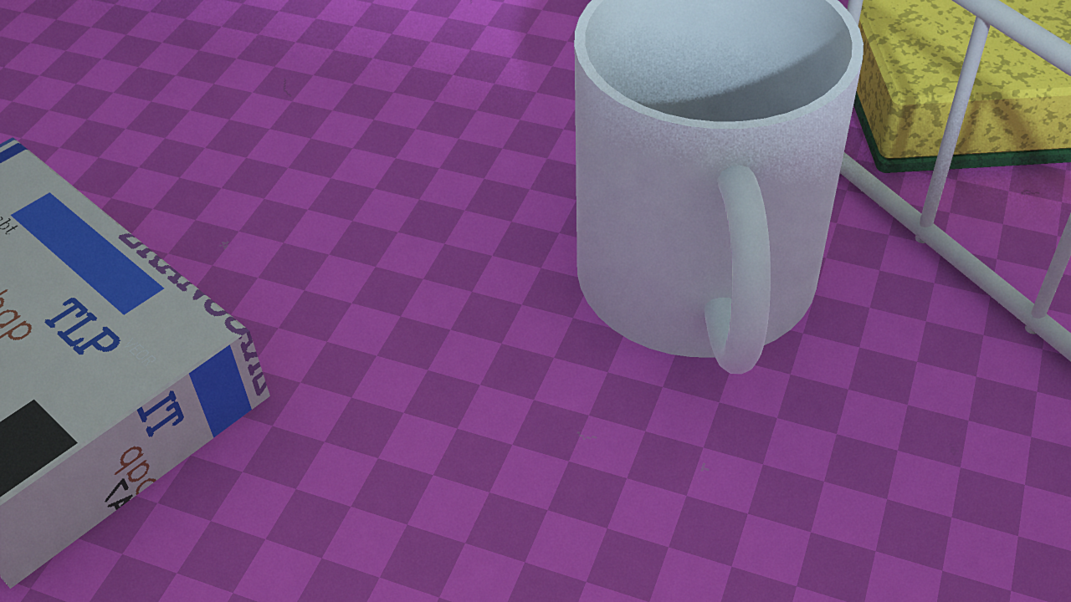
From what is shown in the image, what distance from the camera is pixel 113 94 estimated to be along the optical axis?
482 millimetres

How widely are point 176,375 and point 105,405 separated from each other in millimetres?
21

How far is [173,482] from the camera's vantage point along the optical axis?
354 mm

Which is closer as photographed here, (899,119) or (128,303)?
(128,303)

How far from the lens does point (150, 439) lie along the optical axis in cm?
34.3

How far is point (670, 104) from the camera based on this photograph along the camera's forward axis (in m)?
0.40

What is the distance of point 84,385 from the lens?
0.34m

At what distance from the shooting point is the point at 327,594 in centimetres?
32.7

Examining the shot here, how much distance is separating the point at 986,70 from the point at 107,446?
0.31 metres

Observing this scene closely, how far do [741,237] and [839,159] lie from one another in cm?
5.9

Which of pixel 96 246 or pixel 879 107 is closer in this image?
pixel 96 246

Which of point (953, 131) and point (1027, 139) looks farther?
point (1027, 139)

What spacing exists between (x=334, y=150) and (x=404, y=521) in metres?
0.17

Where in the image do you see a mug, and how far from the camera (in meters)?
[699, 167], 0.323 meters

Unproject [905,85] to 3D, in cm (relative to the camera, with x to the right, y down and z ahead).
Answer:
(12.7, -7.4, 41.5)

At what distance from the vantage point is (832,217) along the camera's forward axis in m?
0.42

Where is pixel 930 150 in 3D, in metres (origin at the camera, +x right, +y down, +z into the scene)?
(0.140, -0.053, 0.426)

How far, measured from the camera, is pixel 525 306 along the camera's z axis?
15.62 inches
